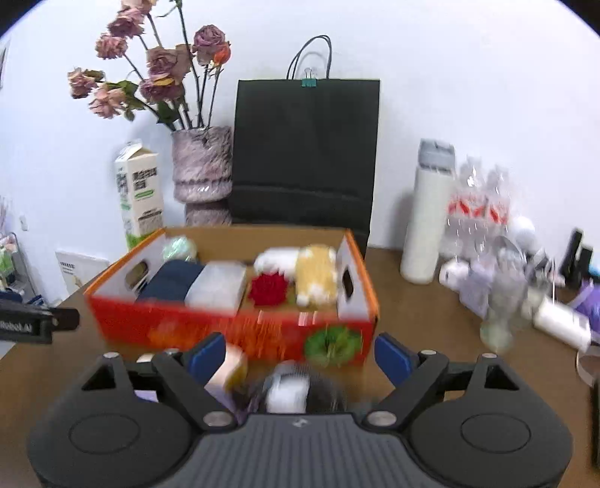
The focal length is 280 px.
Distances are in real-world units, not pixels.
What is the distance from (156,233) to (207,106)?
0.260m

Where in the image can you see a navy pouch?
(171,283)

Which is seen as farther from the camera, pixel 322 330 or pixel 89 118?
pixel 89 118

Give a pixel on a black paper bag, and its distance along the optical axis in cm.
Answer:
(306, 150), 42.8 cm

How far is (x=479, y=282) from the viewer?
35.6 cm

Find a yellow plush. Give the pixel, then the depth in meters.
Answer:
(315, 278), 0.354 meters

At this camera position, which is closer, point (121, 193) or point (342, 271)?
point (342, 271)

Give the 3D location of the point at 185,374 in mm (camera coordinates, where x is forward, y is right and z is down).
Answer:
(75, -35, 31)

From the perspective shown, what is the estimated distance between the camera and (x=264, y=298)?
35.8 centimetres

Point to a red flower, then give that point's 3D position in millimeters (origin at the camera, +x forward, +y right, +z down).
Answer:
[268, 289], at (358, -42, 24)

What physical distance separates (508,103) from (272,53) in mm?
490

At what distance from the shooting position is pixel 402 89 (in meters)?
0.423

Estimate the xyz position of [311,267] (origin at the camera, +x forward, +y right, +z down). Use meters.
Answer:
(0.370, 0.013, -0.005)

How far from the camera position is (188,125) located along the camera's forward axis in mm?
430

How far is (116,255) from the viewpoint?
2.568ft

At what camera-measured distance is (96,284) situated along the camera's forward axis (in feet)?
0.890

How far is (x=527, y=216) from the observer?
0.460 meters

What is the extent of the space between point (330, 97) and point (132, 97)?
1.171 ft

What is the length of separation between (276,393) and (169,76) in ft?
1.491

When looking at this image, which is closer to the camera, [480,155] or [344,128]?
[344,128]

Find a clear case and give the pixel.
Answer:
[218, 287]

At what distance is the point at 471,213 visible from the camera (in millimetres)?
455
